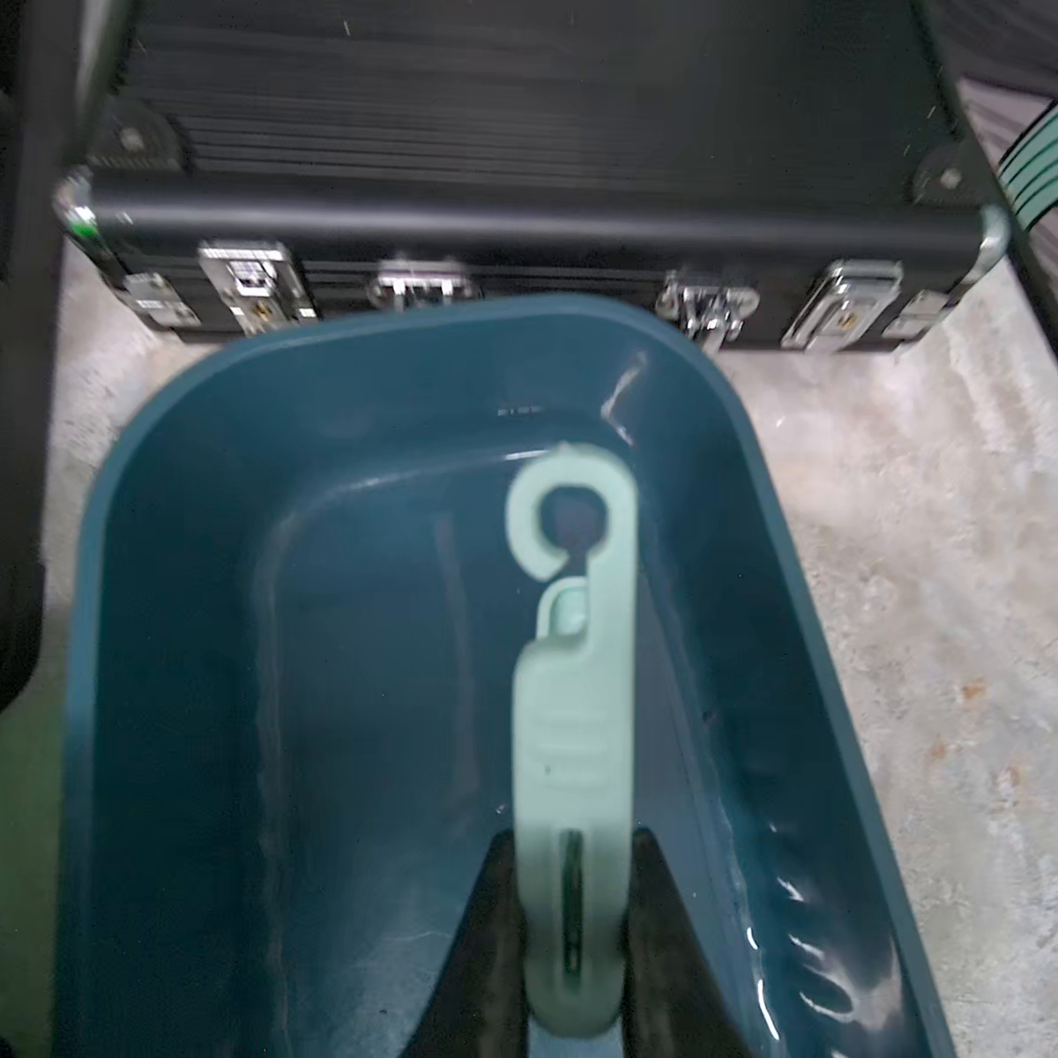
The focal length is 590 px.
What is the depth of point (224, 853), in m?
0.152
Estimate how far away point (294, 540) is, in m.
0.194
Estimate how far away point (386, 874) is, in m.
0.172
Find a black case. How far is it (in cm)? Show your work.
Position in the image: (495, 145)
Edge pixels: (73, 174), (988, 174)
Span in the image = 988 - 73 = 915 px
True span ≈ 29.2 cm
Distance from the camera = focal length × true span / span in the image = 590 × 29.2 / 915 = 18.8 cm
